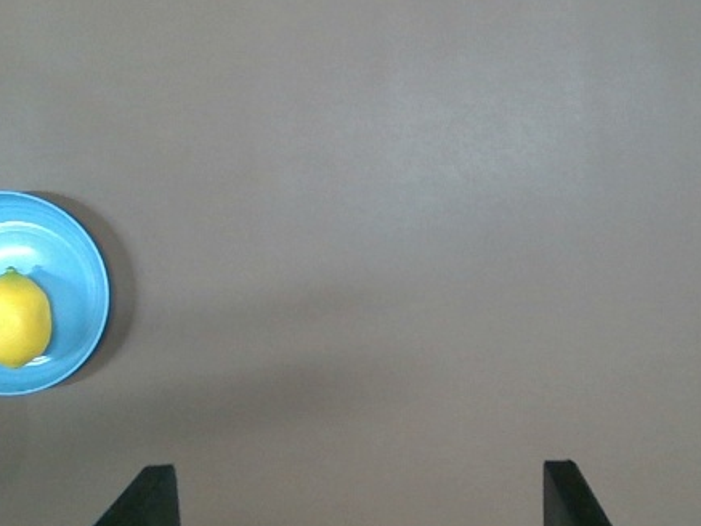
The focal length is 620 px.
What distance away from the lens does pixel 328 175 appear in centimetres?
62.3

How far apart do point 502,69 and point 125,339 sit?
0.465 m

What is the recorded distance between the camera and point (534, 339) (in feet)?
2.060

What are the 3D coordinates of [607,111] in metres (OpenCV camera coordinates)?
(0.260, -0.154, 0.605)

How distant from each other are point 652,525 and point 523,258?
0.319 m

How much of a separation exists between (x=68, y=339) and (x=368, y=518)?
0.352 meters

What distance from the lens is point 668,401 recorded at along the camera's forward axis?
628 mm

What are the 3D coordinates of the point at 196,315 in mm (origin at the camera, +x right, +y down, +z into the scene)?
(-153, 52, 640)

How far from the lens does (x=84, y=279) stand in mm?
631

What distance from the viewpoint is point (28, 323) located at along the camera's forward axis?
0.595 m

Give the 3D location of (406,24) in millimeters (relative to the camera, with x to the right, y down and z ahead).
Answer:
(56, -237, 607)

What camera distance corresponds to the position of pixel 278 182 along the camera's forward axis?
0.625 metres

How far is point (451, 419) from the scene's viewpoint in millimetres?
638

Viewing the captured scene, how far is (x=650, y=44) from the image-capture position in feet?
1.959

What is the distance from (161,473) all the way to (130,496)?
0.013 m

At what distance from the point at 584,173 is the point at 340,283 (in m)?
0.271

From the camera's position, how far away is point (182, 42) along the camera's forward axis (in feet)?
2.026

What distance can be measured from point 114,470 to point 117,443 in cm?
2.9
